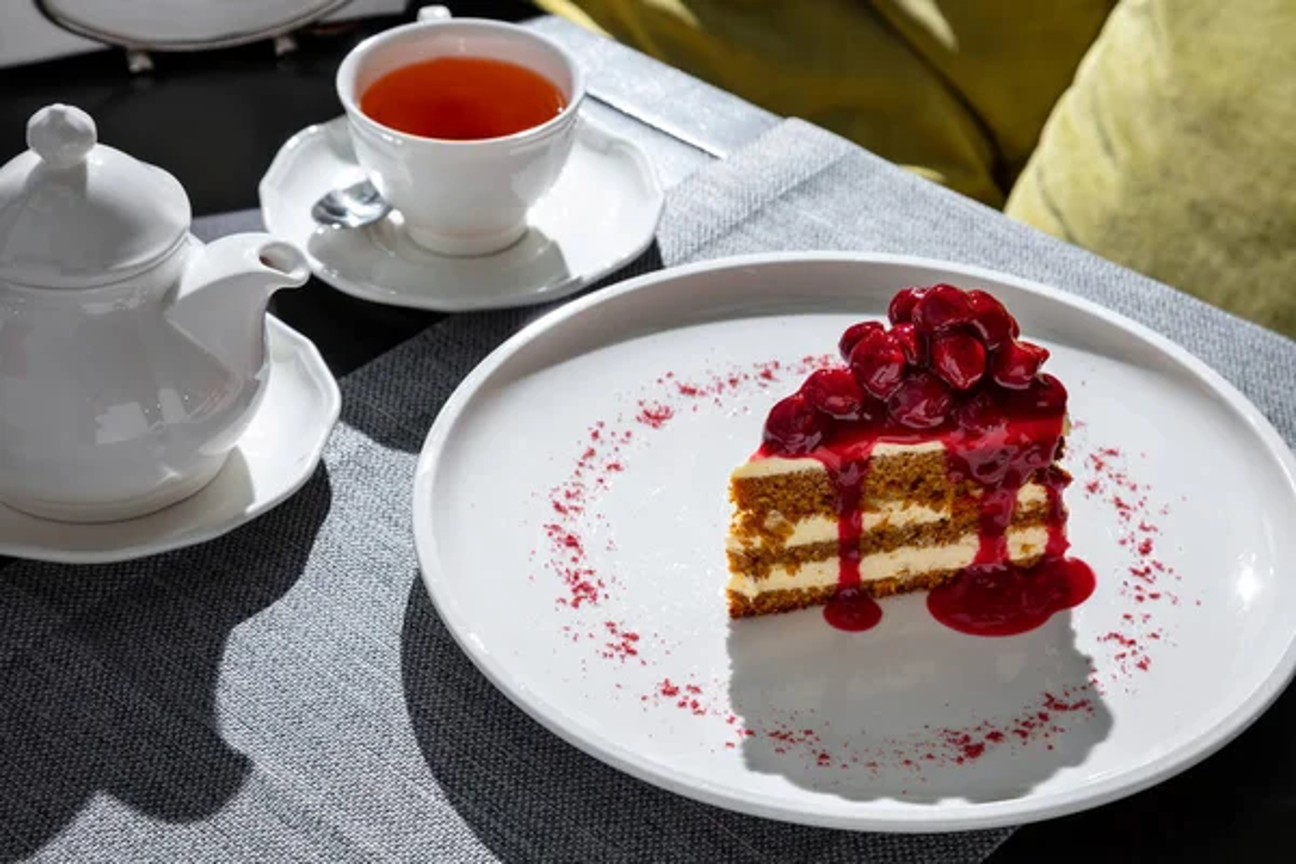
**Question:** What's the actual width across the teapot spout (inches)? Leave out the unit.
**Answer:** 1

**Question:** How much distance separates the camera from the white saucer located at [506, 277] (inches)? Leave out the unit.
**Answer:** 35

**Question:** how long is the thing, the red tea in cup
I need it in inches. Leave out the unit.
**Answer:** 3

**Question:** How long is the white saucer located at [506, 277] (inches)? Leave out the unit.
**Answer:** 6

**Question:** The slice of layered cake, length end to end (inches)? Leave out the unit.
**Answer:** 5

